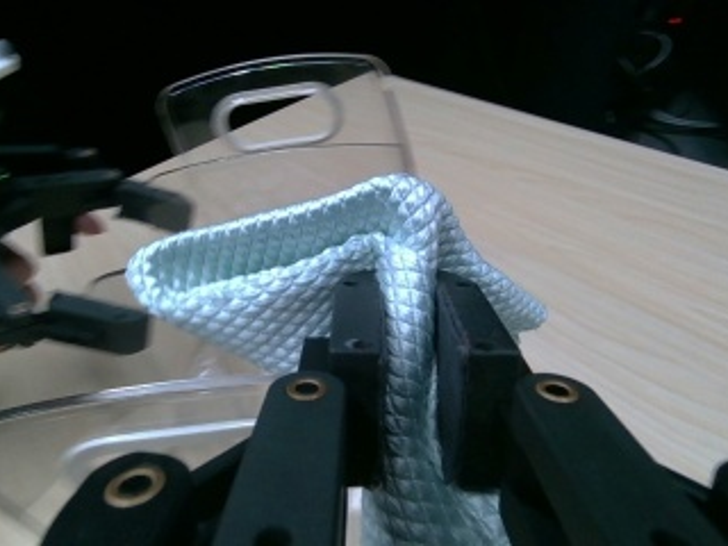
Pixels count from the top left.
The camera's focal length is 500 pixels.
the surface at [14, 205]/the surface at [360, 374] farther from lens: The surface at [14, 205].
deeper object, the surface at [722, 392] vs the pale blue-white quilted cloth at [326, 274]: The surface at [722, 392].
the surface at [408, 235] depth estimate: 105 millimeters.
